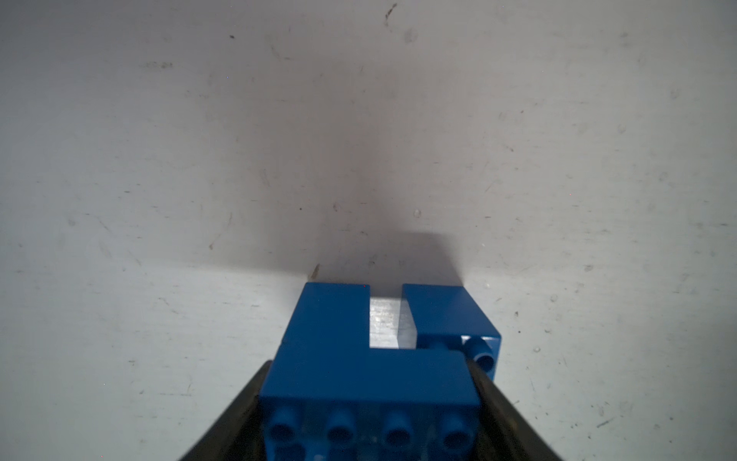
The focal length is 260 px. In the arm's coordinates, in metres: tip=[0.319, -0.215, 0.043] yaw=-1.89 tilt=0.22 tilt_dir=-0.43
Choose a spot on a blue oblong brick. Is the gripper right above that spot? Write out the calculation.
Blue oblong brick: at (367, 383)
Going straight down, the gripper lands at: (367, 371)
Offset right in the picture ≈ 0.000 m
Offset up in the picture ≈ 0.017 m, after correcting for the viewing angle (in raw pixels, the point is below the landing spot)
Picture right, in the arm's axes = (cos(yaw), sin(yaw)) = (cos(-1.89), sin(-1.89)) = (-0.314, -0.949)
Picture up, in the arm's axes = (-sin(yaw), cos(yaw)) = (0.949, -0.314)
Move = offset right * picture right + offset up * picture up = 0.000 * (-0.314, -0.949) + 0.017 * (0.949, -0.314) = (0.016, -0.005) m
Goal = tip + move = (0.319, -0.215) + (0.016, -0.005) = (0.335, -0.220) m
Distance to move = sqrt(0.016^2 + (-0.005)^2) = 0.017 m
Lined up (within 0.02 m)? 0.017 < 0.02, so yes
